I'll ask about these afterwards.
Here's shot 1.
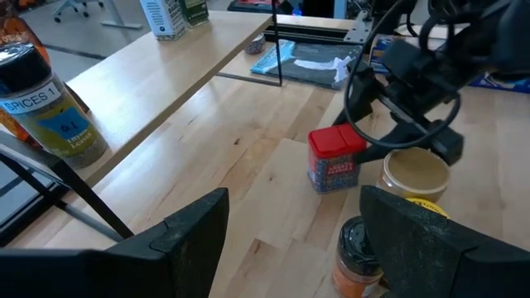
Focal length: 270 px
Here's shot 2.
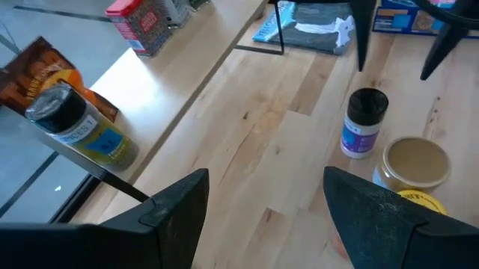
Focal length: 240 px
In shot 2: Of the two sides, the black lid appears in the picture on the right.
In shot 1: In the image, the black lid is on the left.
